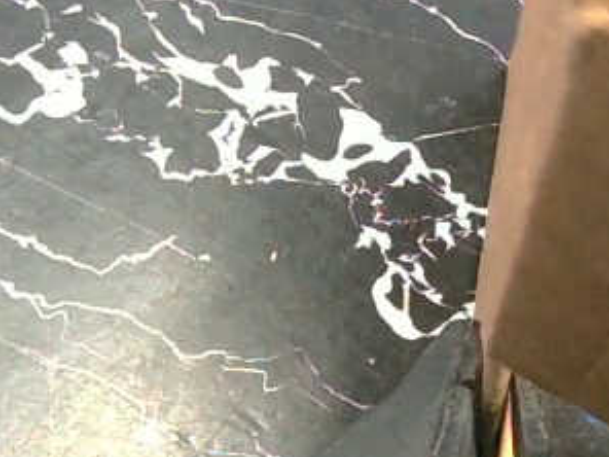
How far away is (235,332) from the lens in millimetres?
238

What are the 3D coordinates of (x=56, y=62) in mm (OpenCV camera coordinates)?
(-65, -45, 264)

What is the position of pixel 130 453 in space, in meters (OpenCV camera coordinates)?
(-0.039, 0.052, 0.221)

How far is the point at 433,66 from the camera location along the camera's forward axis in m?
0.288

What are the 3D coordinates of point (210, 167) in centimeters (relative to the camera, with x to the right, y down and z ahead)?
(-2.4, -1.7, 25.8)

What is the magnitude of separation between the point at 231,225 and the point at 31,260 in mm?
49

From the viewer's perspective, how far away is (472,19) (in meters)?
0.301

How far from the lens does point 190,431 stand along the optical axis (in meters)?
0.225

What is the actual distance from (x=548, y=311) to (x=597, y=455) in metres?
0.016

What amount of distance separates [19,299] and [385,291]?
9.1 centimetres

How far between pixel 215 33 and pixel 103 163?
0.055 m

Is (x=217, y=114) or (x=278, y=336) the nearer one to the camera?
(x=278, y=336)

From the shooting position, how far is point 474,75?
29.0 cm

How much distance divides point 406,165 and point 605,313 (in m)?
0.194

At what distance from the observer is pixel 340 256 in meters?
0.252

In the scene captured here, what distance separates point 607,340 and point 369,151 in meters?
0.193

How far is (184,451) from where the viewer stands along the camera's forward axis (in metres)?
0.223

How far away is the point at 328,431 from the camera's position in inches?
9.06

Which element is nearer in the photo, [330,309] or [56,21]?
[330,309]

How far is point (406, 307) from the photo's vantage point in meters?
0.249
